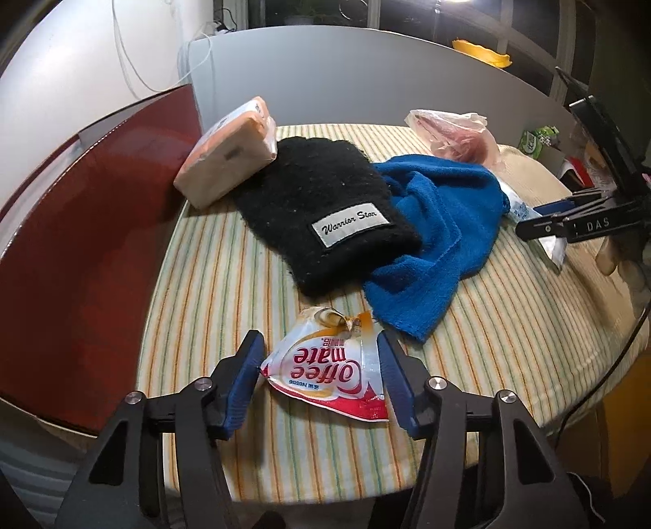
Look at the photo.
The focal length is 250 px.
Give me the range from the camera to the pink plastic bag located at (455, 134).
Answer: 22 cm
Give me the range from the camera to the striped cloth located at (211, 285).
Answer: 15 cm
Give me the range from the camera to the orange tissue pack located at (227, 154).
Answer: 16 cm
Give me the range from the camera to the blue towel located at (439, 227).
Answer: 15 cm
